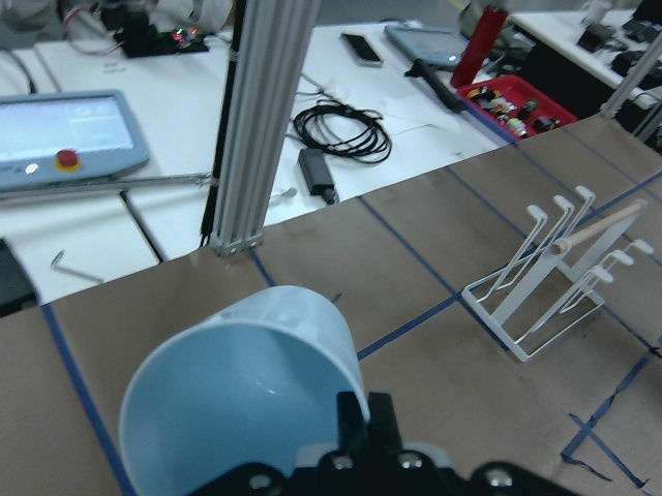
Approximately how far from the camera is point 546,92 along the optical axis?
2.045 meters

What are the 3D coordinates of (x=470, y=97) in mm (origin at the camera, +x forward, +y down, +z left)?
(1303, -414, -371)

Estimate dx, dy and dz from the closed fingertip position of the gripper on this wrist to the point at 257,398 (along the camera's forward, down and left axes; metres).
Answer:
(0.049, 0.007, 0.046)

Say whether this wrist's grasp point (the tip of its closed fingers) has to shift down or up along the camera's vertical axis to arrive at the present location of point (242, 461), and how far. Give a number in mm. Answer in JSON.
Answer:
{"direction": "down", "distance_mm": 25}

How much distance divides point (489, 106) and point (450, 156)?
0.905 feet

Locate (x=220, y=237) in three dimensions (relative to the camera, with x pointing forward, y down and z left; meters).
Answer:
(0.611, -0.016, 0.143)

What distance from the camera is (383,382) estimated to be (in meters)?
0.582

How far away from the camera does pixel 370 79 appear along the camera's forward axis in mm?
1277

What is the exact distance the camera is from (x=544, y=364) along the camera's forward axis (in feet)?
2.212

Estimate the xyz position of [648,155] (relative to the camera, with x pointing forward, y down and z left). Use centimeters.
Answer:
(125.7, -24.9, -82.7)

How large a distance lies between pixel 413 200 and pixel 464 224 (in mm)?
99

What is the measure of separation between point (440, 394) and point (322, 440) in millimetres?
432

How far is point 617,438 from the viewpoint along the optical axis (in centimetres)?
62.2

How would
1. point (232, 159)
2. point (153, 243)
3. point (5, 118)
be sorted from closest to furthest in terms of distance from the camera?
point (232, 159) < point (153, 243) < point (5, 118)

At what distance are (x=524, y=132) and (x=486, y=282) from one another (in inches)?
25.88

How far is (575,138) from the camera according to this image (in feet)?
3.937

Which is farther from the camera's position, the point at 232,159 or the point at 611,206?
the point at 611,206

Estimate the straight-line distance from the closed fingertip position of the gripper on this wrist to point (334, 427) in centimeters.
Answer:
4.8

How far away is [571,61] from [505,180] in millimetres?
1253

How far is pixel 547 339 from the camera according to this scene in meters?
0.709

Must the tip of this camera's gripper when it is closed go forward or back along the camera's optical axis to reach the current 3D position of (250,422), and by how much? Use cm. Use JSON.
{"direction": "forward", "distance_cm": 4.1}

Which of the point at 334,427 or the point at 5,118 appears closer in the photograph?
the point at 334,427

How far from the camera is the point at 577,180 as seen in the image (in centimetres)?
106.1

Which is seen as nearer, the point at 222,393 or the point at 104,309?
the point at 222,393

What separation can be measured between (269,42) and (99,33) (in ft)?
2.736

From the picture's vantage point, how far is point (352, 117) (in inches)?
43.82

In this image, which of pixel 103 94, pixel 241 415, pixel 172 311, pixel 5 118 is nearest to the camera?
pixel 241 415
